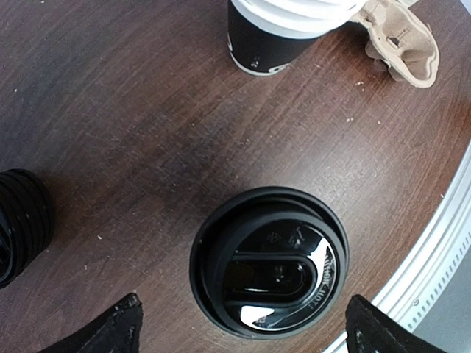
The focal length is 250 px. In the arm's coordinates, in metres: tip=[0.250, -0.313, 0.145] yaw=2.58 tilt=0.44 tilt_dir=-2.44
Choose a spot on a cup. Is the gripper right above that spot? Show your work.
Cup: pixel (270, 32)
Spot straight below the gripper: (240, 297)
Offset right in the image ≈ 0.021 m
Offset up in the image ≈ 0.147 m
Image right, in the arm's axes = (cos(yaw), sin(yaw)) = (cos(2.58), sin(2.58)) = (-0.846, 0.533)
Image up, in the arm's axes = (-sin(yaw), cos(yaw)) = (-0.533, -0.846)
Move = offset right × image right + offset up × image up = 0.021 × (-0.846, 0.533) + 0.147 × (-0.533, -0.846) = (-0.096, -0.113) m
New position = tip + move = (0.250, -0.313) + (-0.096, -0.113) = (0.154, -0.426) m
Length of the move = √((-0.096)² + (-0.113)²) = 0.148 m
Lined up (within 0.02 m)? 0.148 ≥ 0.02, so no
